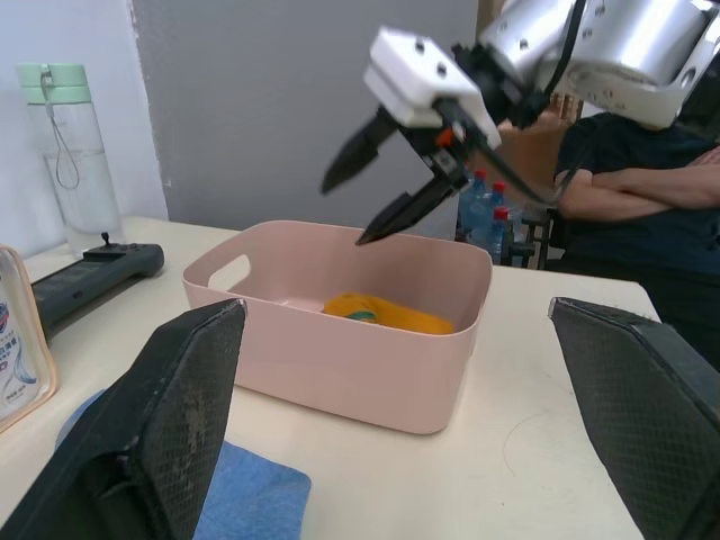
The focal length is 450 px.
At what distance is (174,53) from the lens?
731 millimetres

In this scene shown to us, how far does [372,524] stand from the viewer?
258mm

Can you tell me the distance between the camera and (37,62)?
1.947 ft

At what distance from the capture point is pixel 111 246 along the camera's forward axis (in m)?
0.561

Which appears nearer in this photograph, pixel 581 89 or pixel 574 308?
pixel 574 308

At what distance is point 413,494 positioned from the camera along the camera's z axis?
275 mm

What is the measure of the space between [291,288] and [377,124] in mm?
243

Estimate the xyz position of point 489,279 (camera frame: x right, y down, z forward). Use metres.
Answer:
(0.099, 0.008, 0.327)

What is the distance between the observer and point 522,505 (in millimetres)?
267

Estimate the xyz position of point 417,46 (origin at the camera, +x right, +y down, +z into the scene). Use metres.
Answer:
(0.034, -0.119, 0.237)

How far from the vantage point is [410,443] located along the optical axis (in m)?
0.312

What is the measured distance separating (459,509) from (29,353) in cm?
33.7

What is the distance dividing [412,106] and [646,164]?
946 millimetres

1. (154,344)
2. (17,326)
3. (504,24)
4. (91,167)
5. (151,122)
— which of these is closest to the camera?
(154,344)

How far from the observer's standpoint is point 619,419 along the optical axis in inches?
2.99

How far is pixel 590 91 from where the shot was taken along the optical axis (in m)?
0.271

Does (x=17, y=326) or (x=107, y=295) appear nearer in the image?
(x=17, y=326)

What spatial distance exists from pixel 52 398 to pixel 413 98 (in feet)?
1.204

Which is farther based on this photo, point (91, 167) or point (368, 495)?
point (91, 167)

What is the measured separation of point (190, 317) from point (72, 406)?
1.152ft

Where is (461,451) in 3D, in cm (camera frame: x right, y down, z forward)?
(7.4, 12.8, 30.6)

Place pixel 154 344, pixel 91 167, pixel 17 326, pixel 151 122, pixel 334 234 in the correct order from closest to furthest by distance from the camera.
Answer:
pixel 154 344 < pixel 17 326 < pixel 334 234 < pixel 91 167 < pixel 151 122

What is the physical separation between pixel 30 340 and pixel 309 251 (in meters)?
0.249
